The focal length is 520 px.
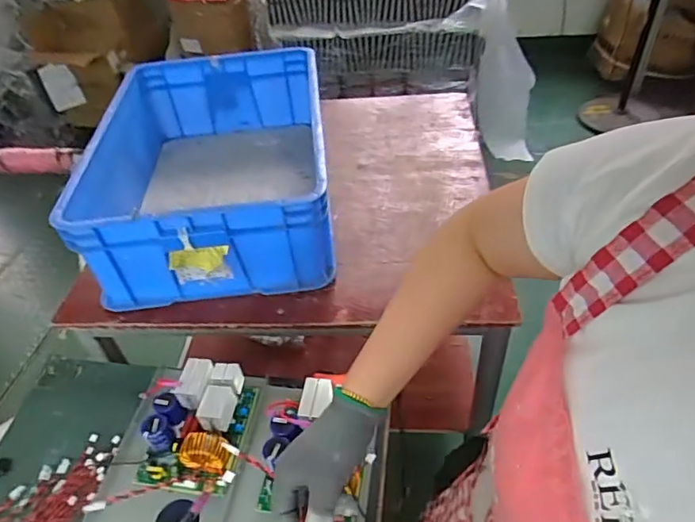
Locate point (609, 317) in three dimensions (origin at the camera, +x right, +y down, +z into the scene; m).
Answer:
(0.139, 0.030, 0.275)

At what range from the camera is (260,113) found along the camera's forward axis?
1308 millimetres

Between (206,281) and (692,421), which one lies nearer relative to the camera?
(692,421)

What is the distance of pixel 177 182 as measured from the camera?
3.962 ft

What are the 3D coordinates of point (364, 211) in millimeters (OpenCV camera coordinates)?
(34, -100, 1054)

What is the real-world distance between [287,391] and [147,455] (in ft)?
0.660

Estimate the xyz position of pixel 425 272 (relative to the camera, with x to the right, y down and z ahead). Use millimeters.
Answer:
(71, 10, 473)

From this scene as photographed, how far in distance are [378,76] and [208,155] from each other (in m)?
1.355

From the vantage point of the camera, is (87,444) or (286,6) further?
(286,6)

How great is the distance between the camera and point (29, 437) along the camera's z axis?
82.2 centimetres

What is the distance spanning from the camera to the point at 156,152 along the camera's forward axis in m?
1.261

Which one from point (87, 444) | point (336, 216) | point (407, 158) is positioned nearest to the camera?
point (87, 444)

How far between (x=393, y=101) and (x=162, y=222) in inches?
32.75

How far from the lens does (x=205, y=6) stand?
8.235ft

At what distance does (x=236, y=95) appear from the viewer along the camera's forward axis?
4.171ft

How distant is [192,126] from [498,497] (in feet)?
3.932

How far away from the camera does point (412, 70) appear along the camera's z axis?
234.0cm

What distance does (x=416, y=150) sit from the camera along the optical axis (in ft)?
4.025

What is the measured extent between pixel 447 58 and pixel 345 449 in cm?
217.2

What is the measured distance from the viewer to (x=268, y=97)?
1280 millimetres

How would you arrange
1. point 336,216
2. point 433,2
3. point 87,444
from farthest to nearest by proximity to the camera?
point 433,2 > point 336,216 > point 87,444

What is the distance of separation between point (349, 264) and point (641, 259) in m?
0.709
